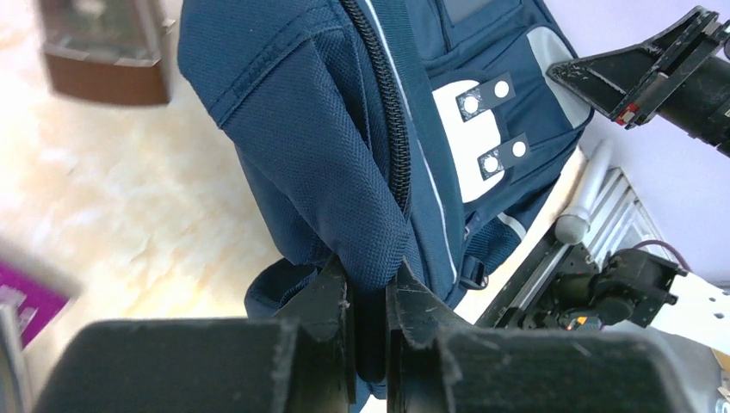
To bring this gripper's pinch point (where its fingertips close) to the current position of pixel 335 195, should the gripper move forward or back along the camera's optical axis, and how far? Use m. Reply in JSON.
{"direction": "back", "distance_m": 0.035}

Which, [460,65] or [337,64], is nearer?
[337,64]

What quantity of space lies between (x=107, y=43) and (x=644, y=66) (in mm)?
446

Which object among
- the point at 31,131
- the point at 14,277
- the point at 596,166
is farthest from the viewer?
the point at 596,166

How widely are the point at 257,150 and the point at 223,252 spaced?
273mm

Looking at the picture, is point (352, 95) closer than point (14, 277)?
Yes

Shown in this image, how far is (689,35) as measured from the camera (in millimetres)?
294

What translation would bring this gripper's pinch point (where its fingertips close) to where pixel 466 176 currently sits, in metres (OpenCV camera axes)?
(0.088, -0.047, 0.194)

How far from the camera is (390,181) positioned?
4.82 inches

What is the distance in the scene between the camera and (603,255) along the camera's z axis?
0.633m

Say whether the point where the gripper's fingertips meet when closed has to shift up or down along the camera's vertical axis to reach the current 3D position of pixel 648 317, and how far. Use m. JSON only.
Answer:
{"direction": "down", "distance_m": 0.111}

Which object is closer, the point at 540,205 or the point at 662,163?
the point at 540,205

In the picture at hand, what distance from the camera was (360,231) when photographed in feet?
0.361

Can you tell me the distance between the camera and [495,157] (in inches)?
13.88

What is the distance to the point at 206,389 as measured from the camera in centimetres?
3.1

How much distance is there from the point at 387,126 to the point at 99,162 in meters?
0.327

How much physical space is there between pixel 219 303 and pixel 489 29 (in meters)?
0.364

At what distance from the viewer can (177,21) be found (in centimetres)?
38.6

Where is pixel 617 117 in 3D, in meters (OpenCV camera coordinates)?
(0.222, -0.080, 0.332)

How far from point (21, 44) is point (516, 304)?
24.63 inches

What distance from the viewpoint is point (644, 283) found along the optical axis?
1.420ft

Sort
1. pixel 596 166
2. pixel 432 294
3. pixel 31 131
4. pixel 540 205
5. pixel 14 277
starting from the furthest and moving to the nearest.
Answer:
pixel 596 166 > pixel 540 205 > pixel 31 131 > pixel 14 277 > pixel 432 294

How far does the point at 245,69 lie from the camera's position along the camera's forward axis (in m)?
0.118

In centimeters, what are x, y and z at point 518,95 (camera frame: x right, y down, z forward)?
(14.5, -11.0, 36.5)

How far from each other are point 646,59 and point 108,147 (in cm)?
48.8

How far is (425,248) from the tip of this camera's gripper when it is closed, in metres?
0.041

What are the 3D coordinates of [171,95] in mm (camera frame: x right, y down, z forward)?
(-201, -112, 372)
